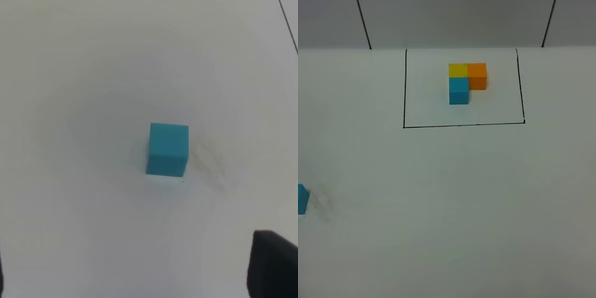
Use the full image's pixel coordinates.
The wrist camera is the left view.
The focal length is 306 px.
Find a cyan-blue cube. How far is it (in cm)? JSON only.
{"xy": [168, 149], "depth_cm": 34.7}
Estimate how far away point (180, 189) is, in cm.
36.2
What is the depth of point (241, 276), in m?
0.31
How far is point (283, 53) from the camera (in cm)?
47.1
